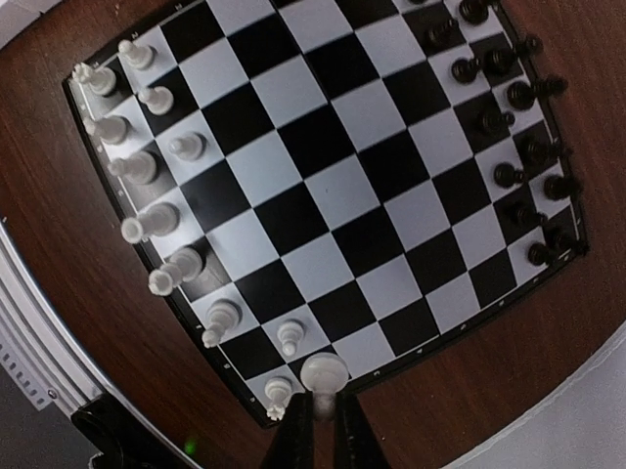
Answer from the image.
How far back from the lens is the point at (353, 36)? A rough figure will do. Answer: 16 cm
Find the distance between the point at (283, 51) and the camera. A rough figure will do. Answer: 16 cm
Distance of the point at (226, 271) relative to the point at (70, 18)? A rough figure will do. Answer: 22 cm
